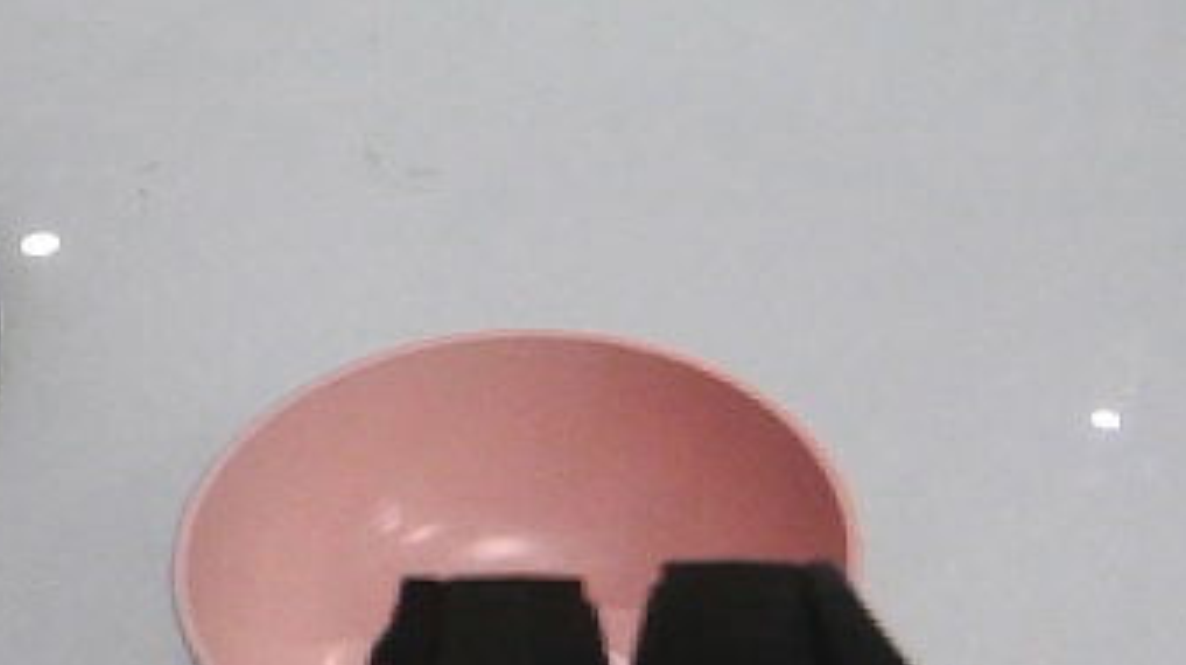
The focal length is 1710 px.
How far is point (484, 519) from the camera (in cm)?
39.8
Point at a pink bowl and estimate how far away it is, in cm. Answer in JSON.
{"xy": [495, 449], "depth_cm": 40.0}
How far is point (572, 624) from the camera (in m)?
0.102
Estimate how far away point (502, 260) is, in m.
0.537
